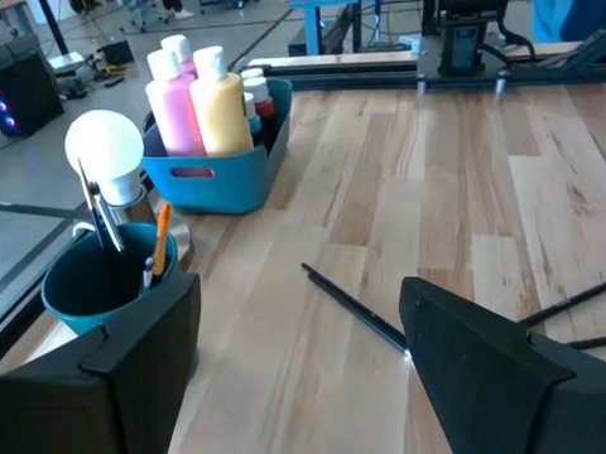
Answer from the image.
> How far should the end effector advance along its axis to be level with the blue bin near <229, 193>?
about 312 millimeters
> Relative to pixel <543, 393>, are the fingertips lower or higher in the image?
higher
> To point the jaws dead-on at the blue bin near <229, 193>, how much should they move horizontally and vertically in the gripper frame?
left by 49 millimeters; down by 53 millimeters
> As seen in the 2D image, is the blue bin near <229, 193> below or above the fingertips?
above
